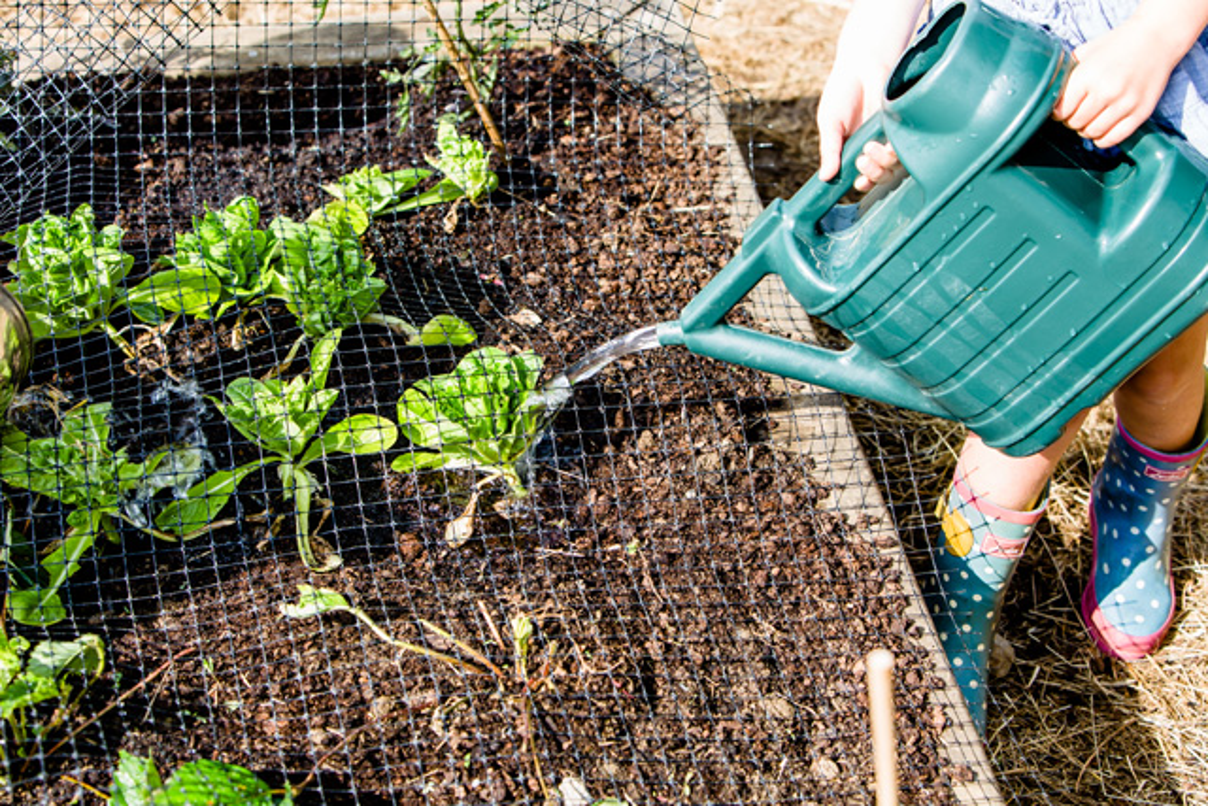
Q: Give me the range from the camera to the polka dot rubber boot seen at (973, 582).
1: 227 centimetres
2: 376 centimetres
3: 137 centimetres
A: 3: 137 centimetres
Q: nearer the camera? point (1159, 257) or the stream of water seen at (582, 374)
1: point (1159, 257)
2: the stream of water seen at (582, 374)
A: 1: point (1159, 257)
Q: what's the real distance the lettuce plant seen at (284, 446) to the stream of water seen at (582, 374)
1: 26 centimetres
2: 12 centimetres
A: 1: 26 centimetres
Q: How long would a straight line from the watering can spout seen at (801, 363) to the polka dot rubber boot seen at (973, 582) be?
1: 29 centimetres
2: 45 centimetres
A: 1: 29 centimetres
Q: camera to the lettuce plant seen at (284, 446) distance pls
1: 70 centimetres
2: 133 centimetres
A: 2: 133 centimetres
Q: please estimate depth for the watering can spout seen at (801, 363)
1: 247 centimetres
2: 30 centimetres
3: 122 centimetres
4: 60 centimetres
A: 3: 122 centimetres
